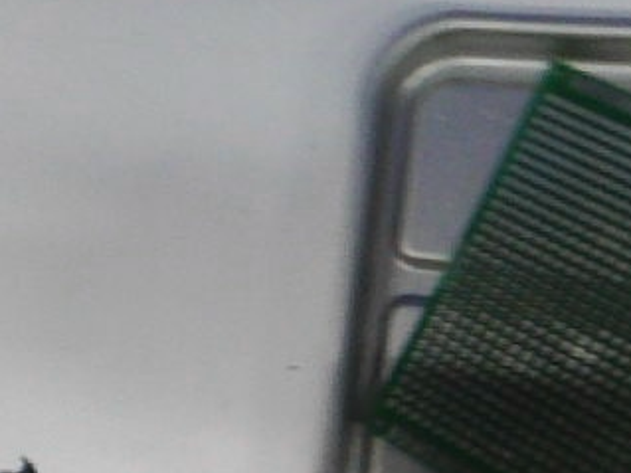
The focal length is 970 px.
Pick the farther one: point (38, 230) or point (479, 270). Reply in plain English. Point (38, 230) is further.
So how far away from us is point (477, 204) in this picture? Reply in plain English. Approximately 18.9 centimetres.
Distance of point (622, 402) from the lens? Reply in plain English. Close to 17.4 centimetres.
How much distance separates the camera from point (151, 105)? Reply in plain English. Estimated at 21.5 centimetres.
